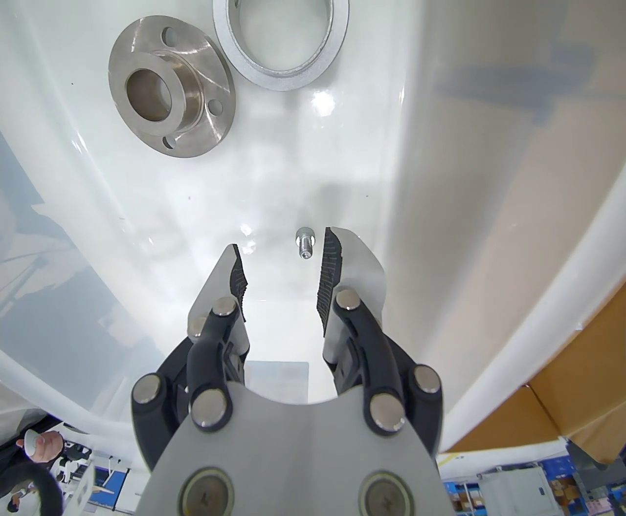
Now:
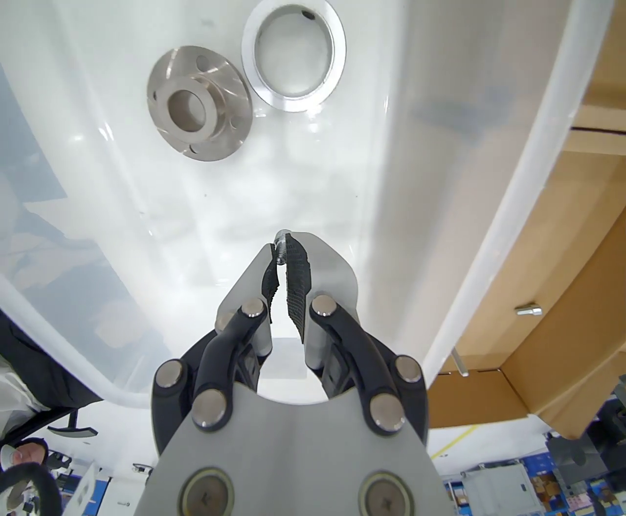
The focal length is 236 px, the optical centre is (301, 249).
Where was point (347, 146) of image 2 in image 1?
[355, 135]
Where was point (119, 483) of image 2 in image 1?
[137, 474]
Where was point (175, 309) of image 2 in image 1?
[166, 323]
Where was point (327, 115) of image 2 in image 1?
[329, 98]
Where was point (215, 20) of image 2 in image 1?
out of view
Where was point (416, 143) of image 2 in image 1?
[445, 128]
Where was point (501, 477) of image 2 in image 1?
[518, 479]
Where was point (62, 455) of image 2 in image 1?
[83, 447]
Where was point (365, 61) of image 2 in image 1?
[376, 24]
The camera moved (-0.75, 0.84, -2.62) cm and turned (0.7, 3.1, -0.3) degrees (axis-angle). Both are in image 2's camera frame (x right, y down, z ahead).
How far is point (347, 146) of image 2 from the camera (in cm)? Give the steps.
In image 1: (355, 135)
Lens distortion: small
With the camera's turn undone = (355, 135) rotated by (-0.7, -3.1, 0.3) degrees = (342, 140)
Disparity in y = 140 - 146 = -6 px, too small to triangulate
Estimated depth ≈ 14.3 cm
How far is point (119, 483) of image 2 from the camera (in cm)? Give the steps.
In image 1: (137, 474)
Lens distortion: too large to triangulate
Estimated depth ≈ 391.5 cm
